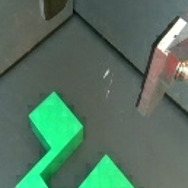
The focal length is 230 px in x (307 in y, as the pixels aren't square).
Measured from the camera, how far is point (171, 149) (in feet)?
1.057

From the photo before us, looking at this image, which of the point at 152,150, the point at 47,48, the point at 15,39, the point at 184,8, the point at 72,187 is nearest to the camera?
the point at 72,187

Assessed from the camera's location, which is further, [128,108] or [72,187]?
[128,108]

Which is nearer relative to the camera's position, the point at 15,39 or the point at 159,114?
the point at 159,114

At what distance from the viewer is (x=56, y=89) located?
0.360 m

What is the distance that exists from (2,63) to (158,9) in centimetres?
25.6

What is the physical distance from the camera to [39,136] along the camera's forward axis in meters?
0.305

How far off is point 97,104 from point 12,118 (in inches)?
5.02

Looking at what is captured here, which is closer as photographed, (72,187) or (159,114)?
(72,187)

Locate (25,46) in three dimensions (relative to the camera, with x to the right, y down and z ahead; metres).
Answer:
(-0.116, -0.061, 0.382)

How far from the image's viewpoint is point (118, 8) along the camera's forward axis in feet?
1.289

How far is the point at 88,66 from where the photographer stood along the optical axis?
0.385 m

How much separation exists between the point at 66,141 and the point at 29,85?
0.116m

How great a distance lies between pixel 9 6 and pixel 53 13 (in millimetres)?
228

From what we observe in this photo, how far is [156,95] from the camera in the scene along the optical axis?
13.4cm

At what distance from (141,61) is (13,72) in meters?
0.211

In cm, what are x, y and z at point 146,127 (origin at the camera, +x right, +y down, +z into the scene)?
(7.6, 3.7, 33.6)

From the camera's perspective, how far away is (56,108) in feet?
1.013

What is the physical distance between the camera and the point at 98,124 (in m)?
0.335

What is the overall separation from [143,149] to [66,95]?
0.427 ft

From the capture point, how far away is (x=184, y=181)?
30.2cm

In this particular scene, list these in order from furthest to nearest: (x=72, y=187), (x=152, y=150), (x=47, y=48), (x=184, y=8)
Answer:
(x=47, y=48) → (x=184, y=8) → (x=152, y=150) → (x=72, y=187)

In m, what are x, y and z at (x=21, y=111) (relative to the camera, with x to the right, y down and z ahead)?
(-0.110, 0.020, 0.339)
